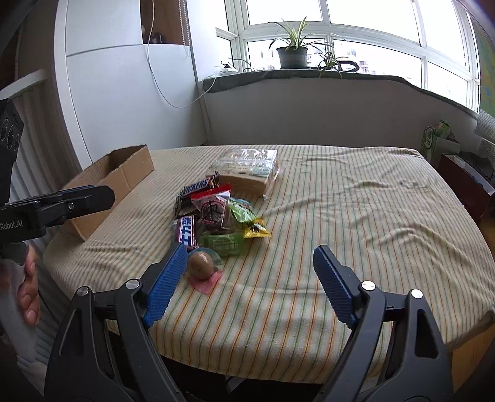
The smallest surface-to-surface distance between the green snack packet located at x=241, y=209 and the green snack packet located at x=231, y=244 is 14 mm.
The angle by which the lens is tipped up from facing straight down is 53 degrees.
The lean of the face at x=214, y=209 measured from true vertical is 73 degrees.
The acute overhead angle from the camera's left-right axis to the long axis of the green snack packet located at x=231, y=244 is 3 degrees.
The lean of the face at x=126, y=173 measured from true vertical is 5 degrees.
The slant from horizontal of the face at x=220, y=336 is 0 degrees.
